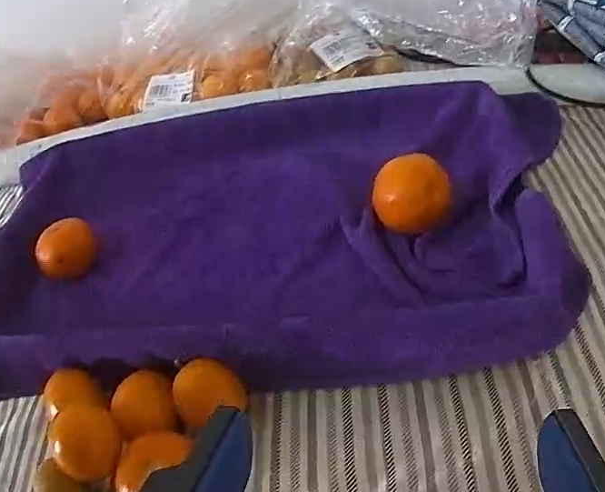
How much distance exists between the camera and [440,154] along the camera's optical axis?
1.172ft

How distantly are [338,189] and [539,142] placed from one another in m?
0.143

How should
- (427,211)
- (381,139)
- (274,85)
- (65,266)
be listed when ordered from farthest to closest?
(274,85), (381,139), (65,266), (427,211)

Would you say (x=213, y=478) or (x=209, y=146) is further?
(x=209, y=146)

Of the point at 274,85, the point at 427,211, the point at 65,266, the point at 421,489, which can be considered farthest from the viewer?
the point at 274,85

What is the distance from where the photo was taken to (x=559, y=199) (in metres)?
0.318

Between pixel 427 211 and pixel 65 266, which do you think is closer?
pixel 427 211

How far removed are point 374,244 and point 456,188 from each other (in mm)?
70

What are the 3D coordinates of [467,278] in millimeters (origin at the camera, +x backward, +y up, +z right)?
(-272, -16, 82)

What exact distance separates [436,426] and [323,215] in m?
0.153

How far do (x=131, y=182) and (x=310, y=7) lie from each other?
216mm

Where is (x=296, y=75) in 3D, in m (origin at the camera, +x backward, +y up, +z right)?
(-0.461, 0.144, -0.008)

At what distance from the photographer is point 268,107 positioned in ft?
1.324

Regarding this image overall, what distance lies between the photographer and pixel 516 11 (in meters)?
0.373

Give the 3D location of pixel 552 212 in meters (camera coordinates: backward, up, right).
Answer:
(-0.259, 0.018, 0.124)

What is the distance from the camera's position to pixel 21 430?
27.4 centimetres

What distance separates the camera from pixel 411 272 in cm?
28.5

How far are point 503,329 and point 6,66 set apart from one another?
505 mm

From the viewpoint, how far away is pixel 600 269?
0.269m

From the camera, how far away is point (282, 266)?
12.52 inches

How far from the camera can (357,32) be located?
46.4 cm

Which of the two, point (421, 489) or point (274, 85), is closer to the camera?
point (421, 489)
